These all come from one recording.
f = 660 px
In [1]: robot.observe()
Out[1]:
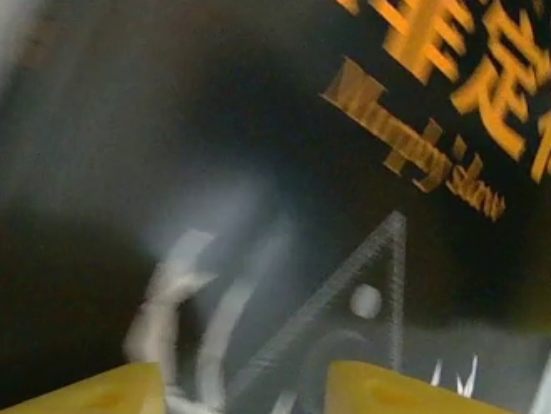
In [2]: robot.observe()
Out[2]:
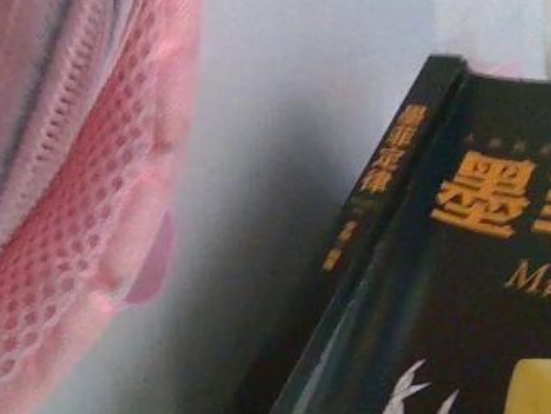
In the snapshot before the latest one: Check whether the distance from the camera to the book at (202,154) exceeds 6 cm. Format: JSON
{"result": true}
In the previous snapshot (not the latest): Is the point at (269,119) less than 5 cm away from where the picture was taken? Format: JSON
{"result": false}
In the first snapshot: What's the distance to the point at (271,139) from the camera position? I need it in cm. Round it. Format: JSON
{"result_cm": 11}
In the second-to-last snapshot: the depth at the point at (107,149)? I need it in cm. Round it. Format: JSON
{"result_cm": 9}
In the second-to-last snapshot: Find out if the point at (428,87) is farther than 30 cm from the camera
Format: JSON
{"result": false}
